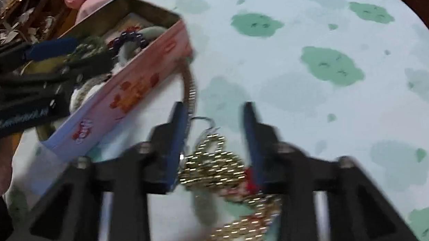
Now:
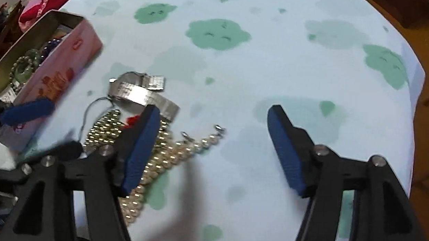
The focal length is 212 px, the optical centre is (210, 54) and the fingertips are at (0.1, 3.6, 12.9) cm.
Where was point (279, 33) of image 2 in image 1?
[387, 77]
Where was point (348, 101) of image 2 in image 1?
out of view
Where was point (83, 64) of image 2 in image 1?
[170, 70]
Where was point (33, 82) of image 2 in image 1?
[110, 87]
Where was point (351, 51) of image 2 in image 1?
out of view
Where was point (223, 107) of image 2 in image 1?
[345, 147]
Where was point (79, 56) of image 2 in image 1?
[169, 61]
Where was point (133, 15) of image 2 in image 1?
[230, 22]
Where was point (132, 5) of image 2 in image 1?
[226, 9]
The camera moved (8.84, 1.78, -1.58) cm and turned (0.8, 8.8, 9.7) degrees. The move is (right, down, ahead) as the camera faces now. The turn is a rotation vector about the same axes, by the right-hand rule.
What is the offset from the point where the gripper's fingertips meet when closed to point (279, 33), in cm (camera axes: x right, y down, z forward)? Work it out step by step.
Same point in image 1: (387, 77)
Lens distortion: too large to triangulate
Depth by eye: about 20.2 cm
Right of the camera: about 6.9 cm
Down from the camera: about -2.1 cm
From the fingertips = (right, down, depth) - fingertips = (6.9, -2.1, 20.2) - (0.1, 3.6, 12.9) = (6.8, -5.7, 7.3) cm
Between the fingers? no
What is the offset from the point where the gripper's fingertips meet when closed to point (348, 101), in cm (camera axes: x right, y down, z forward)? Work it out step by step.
Same point in image 1: out of view, so can't triangulate
Depth by eye: about 13.3 cm
Right of the camera: about 10.4 cm
Down from the camera: about 3.6 cm
From the fingertips = (right, down, depth) - fingertips = (10.4, 3.6, 13.3) - (0.1, 3.6, 12.9) = (10.3, 0.0, 0.4) cm
Between the fingers? no
